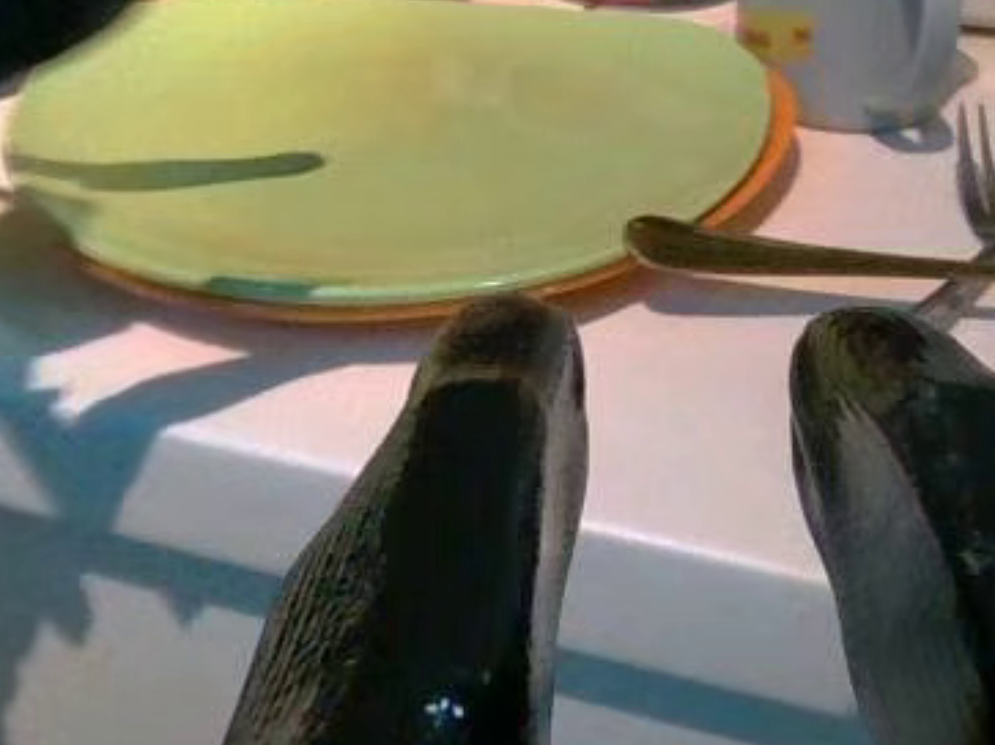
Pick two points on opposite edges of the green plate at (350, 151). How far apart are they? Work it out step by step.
Real span ≈ 20.1 cm
Edges: (10, 134), (746, 171)
Span in the image = sqrt((746 - 10)^2 + (171 - 134)^2) = 737 px
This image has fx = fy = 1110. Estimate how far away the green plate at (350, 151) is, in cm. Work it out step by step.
Distance from the camera = focal length * real span / span in the image = 1110 * 20.1 / 737 = 30.3 cm
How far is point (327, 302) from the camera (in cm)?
24.2
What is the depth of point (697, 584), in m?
0.199
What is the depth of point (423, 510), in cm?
6.8
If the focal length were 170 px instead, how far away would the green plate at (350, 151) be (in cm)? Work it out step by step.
Distance from the camera = focal length * real span / span in the image = 170 * 20.1 / 737 = 4.6 cm
